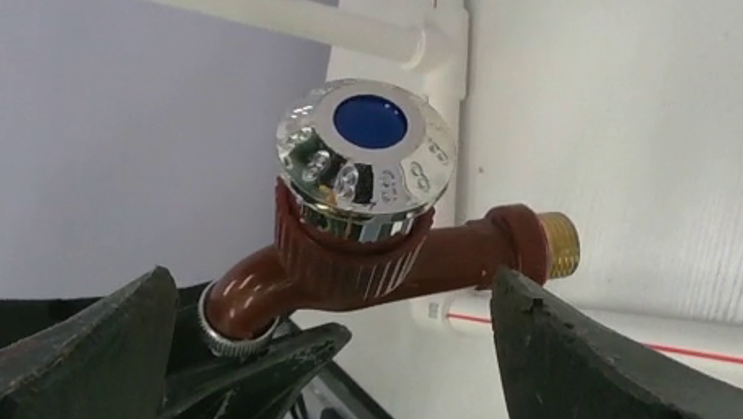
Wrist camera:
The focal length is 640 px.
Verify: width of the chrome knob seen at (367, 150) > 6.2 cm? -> No.
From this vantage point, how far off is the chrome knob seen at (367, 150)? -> ~13.0 cm.
